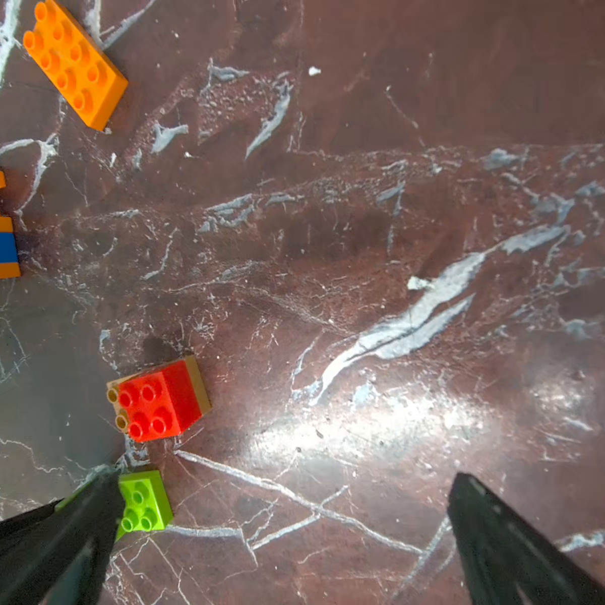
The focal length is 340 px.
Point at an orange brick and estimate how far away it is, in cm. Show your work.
Position in the image: (80, 70)
Opposite edges: (52, 82), (94, 45)
Apparent size = sqrt((94 - 52)**2 + (82 - 45)**2) = 56 px
True size ~ 3.1 cm
Depth = focal length * true size / apparent size = 340 * 3.1 / 56 = 18.8 cm
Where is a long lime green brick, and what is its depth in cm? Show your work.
Position in the image: (147, 515)
Opposite edges: (132, 473), (145, 531)
Apparent size = sqrt((145 - 132)**2 + (531 - 473)**2) = 59 px
True size ~ 3.6 cm
Depth = focal length * true size / apparent size = 340 * 3.6 / 59 = 20.7 cm
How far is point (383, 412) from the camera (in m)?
0.165
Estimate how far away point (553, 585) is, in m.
0.060
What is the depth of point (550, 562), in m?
0.063
